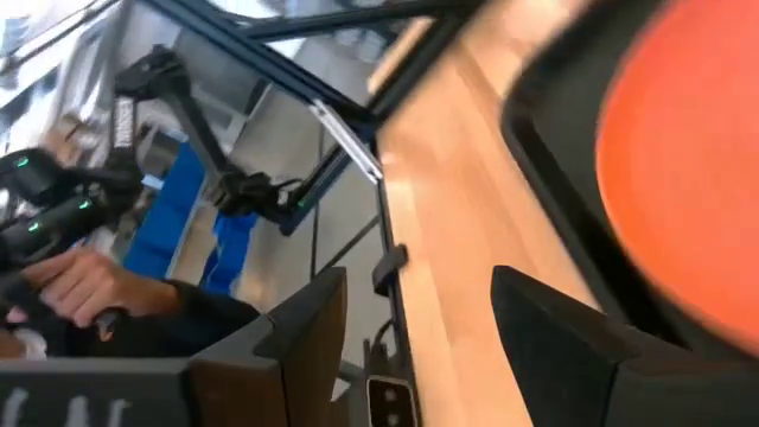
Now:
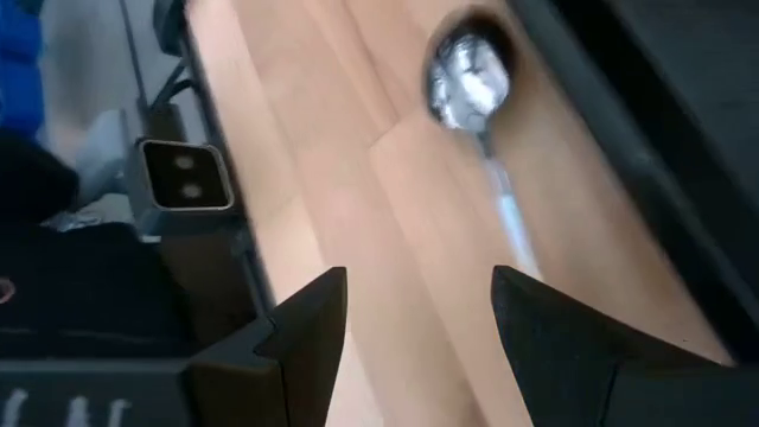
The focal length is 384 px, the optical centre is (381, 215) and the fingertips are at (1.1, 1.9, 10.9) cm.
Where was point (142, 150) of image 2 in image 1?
[368, 385]
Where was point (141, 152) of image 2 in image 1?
[367, 387]
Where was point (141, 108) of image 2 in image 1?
[366, 347]
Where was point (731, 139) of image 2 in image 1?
out of view
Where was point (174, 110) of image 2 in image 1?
[385, 349]
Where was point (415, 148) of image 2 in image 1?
out of view
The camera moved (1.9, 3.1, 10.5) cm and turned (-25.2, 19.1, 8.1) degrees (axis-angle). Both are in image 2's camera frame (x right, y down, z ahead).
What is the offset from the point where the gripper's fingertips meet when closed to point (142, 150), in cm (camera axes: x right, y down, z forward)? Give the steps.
In image 1: (368, 385)
Lens distortion: small
With the camera's turn undone = (368, 385) rotated by (25.2, -19.1, -8.1) degrees = (251, 219)
Disparity in x = 251 - 142 = 109 px
Pixels from centre = 251 - 381 = -130 px
Depth = (focal length * move right - pixels from centre * move ahead) / disparity = (384 * 1.9 - (-130) * 10.5) / 109 = (729.6 - (-1365)) / 109 = 2094.6 / 109 = 19.2 cm
Right of the camera = (x - centre x) * depth / focal length = (142 - 381) * 19.2 / 384 = -12.0 cm
Down from the camera = (y - centre y) * depth / focal length = (150 - 215) * 19.2 / 384 = -3.2 cm
Offset = (right, down, depth) - fingertips = (-12.0, -3.2, 19.2) - (1.1, 1.9, 10.9) = (-13.1, -5.1, 8.3) cm
Would closing now pinch that exact spot? no
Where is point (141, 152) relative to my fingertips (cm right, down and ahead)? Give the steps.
In image 1: (367, 387)
Lens distortion: small
With the camera's turn undone = (367, 387) rotated by (25.2, -19.1, -8.1) degrees = (251, 221)
Disparity in x = 251 - 141 = 110 px
Pixels from centre = 251 - 381 = -130 px
Depth = (focal length * move right - pixels from centre * move ahead) / disparity = (384 * 1.9 - (-130) * 10.5) / 110 = (729.6 - (-1365)) / 110 = 2094.6 / 110 = 19.0 cm
Right of the camera = (x - centre x) * depth / focal length = (141 - 381) * 19.0 / 384 = -11.9 cm
Down from the camera = (y - centre y) * depth / focal length = (152 - 215) * 19.0 / 384 = -3.1 cm
Offset = (right, down, depth) - fingertips = (-11.9, -3.1, 19.0) - (1.1, 1.9, 10.9) = (-13.0, -5.0, 8.1) cm
Would closing now pinch that exact spot? no
